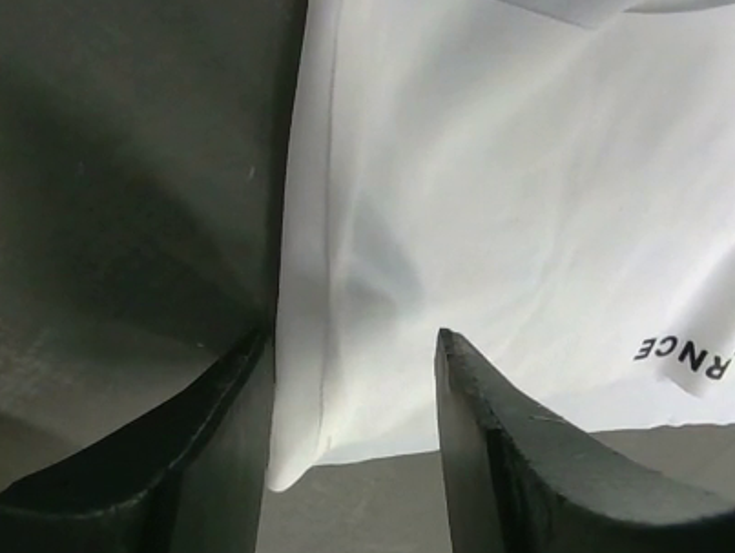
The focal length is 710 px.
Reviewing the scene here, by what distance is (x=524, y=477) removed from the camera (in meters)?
0.08

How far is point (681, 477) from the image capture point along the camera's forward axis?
0.28m

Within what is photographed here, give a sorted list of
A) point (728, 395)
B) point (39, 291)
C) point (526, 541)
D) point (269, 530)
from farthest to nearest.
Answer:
point (728, 395) > point (269, 530) > point (39, 291) > point (526, 541)

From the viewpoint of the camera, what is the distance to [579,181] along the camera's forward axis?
0.16 metres

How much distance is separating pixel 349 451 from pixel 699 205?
0.11 m

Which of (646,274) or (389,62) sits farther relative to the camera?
(646,274)

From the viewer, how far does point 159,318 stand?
0.14 m

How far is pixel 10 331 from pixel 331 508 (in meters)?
0.10

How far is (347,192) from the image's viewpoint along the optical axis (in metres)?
0.14

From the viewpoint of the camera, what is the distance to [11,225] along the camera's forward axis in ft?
0.37

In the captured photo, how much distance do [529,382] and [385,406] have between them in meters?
0.04

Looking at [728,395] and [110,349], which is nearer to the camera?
[110,349]

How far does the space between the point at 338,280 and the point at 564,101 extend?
0.06 meters

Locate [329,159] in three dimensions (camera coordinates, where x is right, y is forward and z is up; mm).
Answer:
(-7, 131, 22)

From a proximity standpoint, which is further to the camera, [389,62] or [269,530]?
[269,530]

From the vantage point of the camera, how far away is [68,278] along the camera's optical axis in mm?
124

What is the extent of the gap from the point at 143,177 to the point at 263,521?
0.10 meters

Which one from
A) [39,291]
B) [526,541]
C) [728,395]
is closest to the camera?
[526,541]

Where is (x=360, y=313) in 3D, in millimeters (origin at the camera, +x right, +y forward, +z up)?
(-2, 157, -8)

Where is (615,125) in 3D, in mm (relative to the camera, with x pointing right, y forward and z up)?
(54, 156, 33)

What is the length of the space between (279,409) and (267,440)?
0.02 m

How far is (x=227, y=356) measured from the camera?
0.13 meters

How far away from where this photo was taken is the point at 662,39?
0.15 meters
